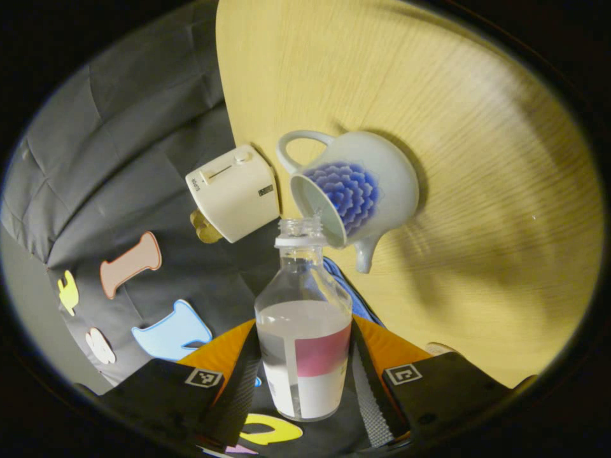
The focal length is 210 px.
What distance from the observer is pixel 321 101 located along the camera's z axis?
12.6 centimetres

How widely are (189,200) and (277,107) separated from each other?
0.467 metres

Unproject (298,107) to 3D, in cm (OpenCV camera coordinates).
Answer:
(-0.6, -12.8, 15.6)

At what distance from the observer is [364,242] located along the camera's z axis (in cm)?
11.4

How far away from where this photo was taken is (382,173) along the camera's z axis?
95mm

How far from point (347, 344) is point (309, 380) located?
0.118ft

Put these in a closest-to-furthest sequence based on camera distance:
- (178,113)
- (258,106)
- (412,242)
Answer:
1. (412,242)
2. (258,106)
3. (178,113)

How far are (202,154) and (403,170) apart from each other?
1.913 feet

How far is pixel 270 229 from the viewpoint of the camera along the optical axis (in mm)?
551

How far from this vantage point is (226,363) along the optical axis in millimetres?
75

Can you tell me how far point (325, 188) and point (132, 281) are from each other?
678mm

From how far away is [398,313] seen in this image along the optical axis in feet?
0.801

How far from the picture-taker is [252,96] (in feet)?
0.698

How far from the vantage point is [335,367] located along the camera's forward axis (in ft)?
0.317

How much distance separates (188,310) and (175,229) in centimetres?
27.1

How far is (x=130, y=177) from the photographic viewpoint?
1.439 ft

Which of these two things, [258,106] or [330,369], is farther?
[258,106]

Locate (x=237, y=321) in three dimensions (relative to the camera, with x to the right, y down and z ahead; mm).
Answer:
(-174, 270, 451)

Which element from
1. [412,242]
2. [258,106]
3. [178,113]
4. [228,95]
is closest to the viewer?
[412,242]

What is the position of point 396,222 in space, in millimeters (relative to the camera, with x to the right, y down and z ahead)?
(54, -5, 111)

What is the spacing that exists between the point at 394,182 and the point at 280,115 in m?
0.168

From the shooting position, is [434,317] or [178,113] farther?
[178,113]

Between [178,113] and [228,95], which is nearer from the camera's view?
[228,95]
